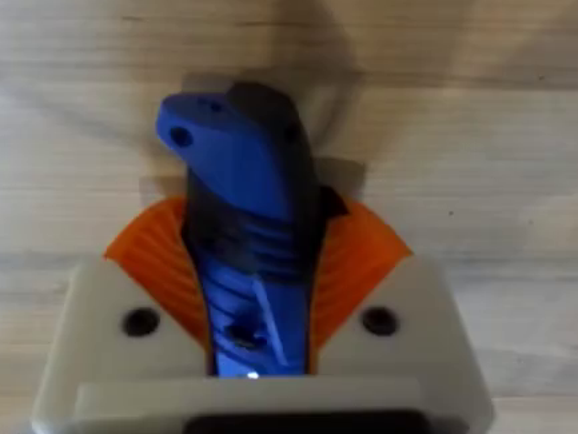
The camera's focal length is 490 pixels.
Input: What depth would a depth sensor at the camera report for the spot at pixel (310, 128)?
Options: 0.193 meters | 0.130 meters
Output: 0.193 meters
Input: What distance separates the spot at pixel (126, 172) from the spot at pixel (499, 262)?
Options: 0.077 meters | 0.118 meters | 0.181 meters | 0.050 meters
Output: 0.181 meters
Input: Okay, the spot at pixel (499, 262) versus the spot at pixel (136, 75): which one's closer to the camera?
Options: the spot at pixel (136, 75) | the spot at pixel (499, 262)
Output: the spot at pixel (136, 75)
